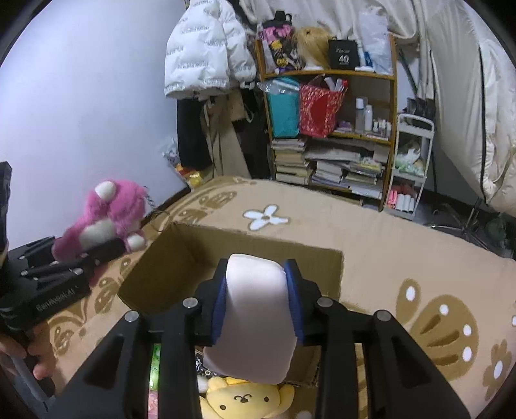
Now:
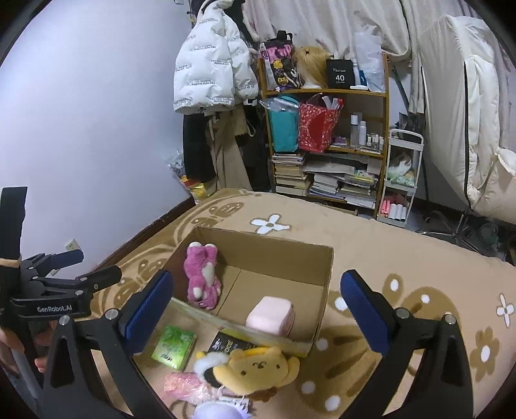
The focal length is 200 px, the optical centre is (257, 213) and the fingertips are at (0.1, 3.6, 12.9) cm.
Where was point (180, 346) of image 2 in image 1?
[157, 364]
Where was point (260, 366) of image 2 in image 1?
[244, 400]
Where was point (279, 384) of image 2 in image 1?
[268, 415]
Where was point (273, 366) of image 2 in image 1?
[260, 399]
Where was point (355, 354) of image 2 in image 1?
[361, 380]
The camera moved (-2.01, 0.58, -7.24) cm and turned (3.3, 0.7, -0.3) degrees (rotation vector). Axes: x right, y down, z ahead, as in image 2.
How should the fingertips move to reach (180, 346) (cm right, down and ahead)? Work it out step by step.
In image 1: (157, 364)
Lens distortion: too large to triangulate
Depth by eye ≈ 24.8 cm
Right of the camera ≈ -12.2 cm
Down from the camera ≈ 21.1 cm
From the fingertips = (right, down, depth) − fingertips = (-12.2, 21.1, 24.8) − (0.1, 3.6, 12.9) = (-12.3, 17.5, 11.9) cm
Would the fingertips close on that exact spot? no
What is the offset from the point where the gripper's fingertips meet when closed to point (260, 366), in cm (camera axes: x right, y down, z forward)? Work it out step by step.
In image 1: (244, 400)
Lens distortion: too large to triangulate
Depth by eye ≈ 19.8 cm
Right of the camera ≈ 0.5 cm
Down from the camera ≈ 19.3 cm
From the fingertips = (right, down, depth) − fingertips = (0.5, 19.3, 19.8) − (0.1, 3.6, 12.9) = (0.4, 15.7, 6.9) cm
Would the fingertips close on that exact spot? no
